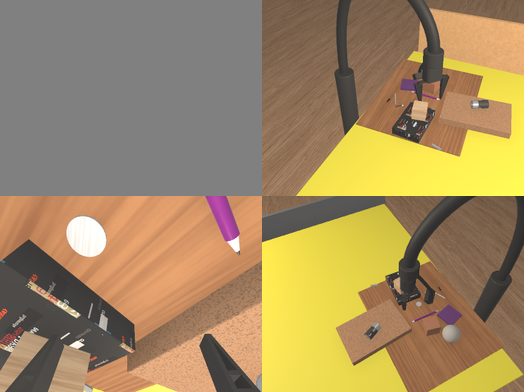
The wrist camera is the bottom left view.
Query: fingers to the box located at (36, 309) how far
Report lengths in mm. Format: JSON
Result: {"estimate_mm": 61}
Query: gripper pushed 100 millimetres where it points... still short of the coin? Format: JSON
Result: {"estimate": false}
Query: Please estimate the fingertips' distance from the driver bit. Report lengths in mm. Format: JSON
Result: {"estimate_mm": 199}
